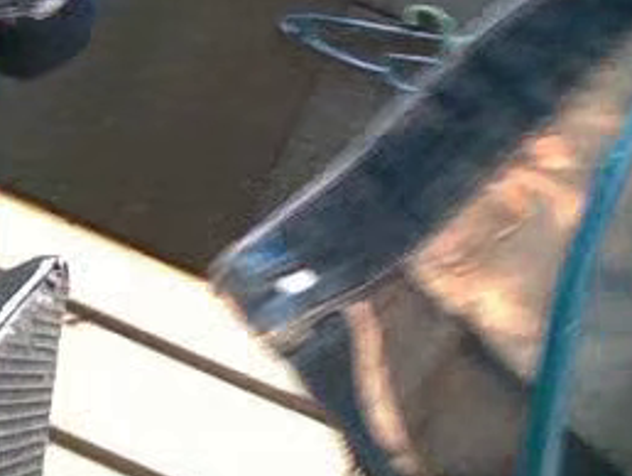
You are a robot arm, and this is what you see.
<question>Measure the surface at (304, 106) to the surface at (23, 217), straight line.
A: 49.5 cm
B: 30.1 cm</question>
<answer>B</answer>
<question>What's the camera depth reading for the surface at (23, 217)?
A: 89.6 cm
B: 55.6 cm
C: 34.5 cm</question>
<answer>A</answer>
<question>Say whether the surface at (324, 72) sits closer to the lens than the surface at (1, 339) does.
A: No
B: Yes</question>
<answer>A</answer>
<question>Estimate the camera's range to the surface at (304, 106).
A: 101.1 cm
B: 156.4 cm
C: 241.9 cm</question>
<answer>A</answer>
<question>What's the distance to the surface at (113, 204) from the camera position?
A: 29.4 cm
B: 16.7 cm
C: 51.9 cm
D: 91.6 cm</question>
<answer>D</answer>
<question>In the actual world, the surface at (113, 204) is how far from the surface at (1, 339)?
A: 84.4 cm
B: 52.5 cm
C: 32.7 cm
D: 20.3 cm</question>
<answer>A</answer>
